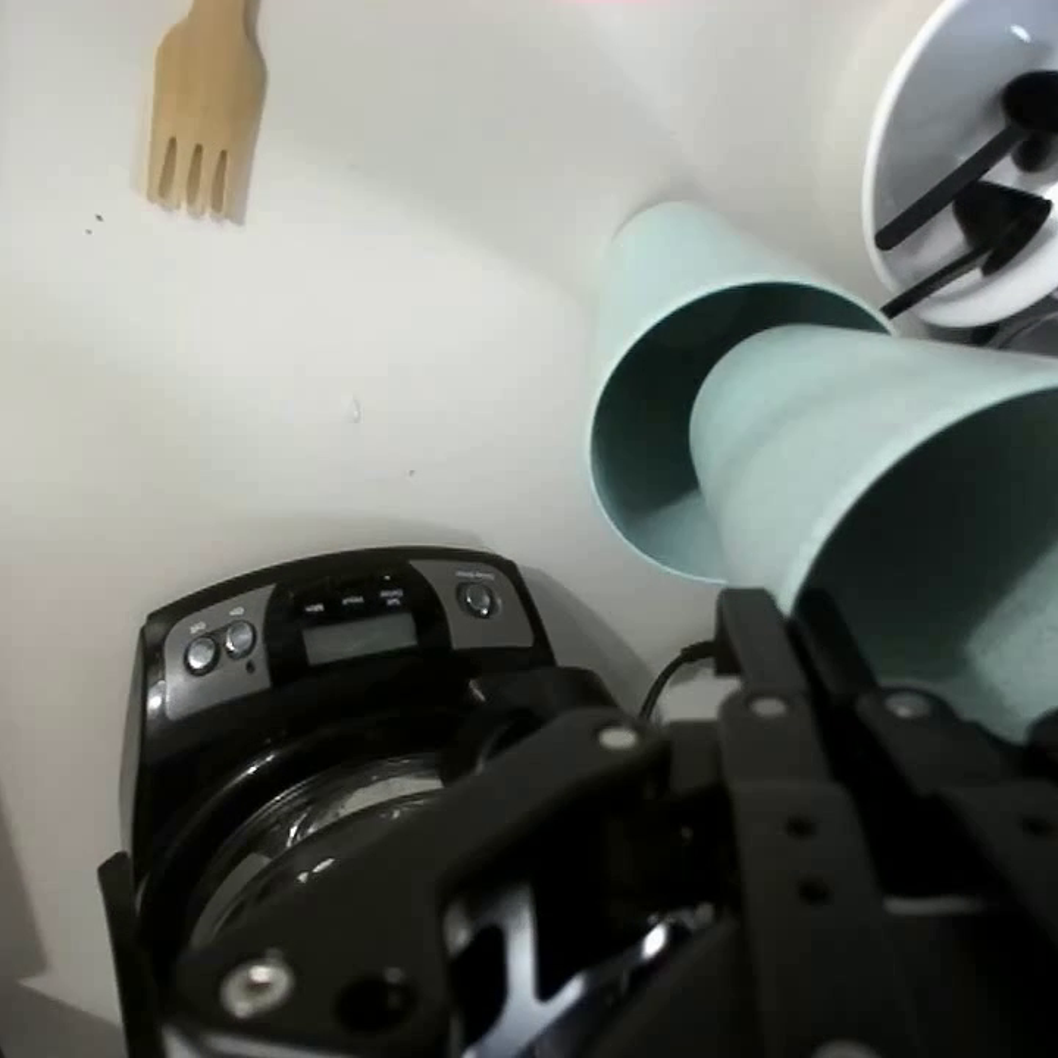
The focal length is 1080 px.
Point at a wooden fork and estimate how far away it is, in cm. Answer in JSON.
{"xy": [206, 83], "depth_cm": 30.0}
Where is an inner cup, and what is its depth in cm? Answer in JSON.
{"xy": [1055, 570], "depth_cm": 21.6}
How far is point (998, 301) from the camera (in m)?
0.415
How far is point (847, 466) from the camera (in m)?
0.163
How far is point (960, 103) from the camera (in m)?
0.386
